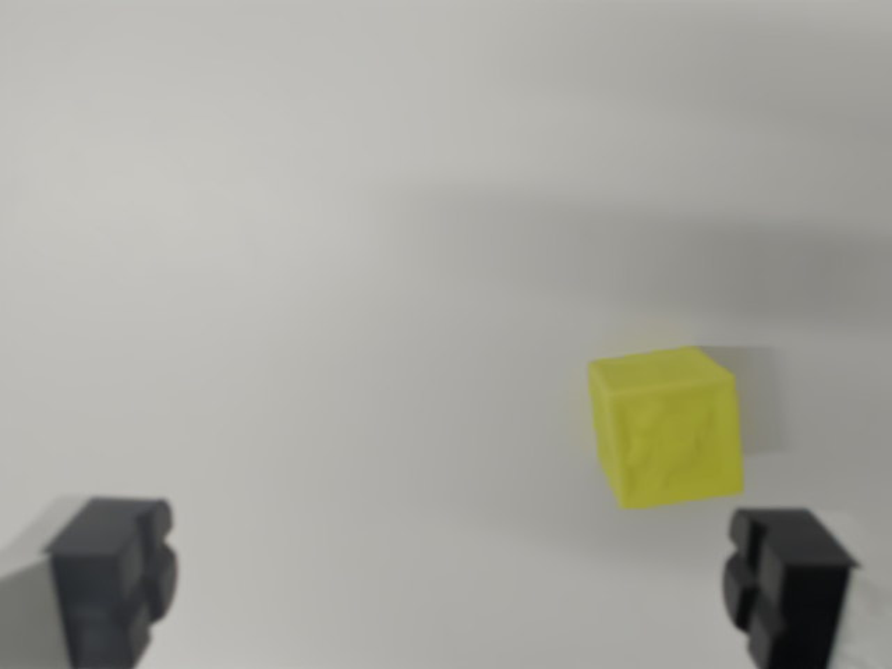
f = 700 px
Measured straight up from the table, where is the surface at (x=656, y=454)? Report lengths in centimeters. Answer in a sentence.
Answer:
Its height is 4.8 centimetres.
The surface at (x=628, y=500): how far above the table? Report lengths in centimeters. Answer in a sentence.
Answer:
It's 4.7 centimetres up.
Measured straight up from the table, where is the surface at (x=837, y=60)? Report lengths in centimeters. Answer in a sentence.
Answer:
It's 0.0 centimetres up.
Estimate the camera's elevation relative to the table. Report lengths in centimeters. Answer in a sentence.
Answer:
It's 33.9 centimetres up.
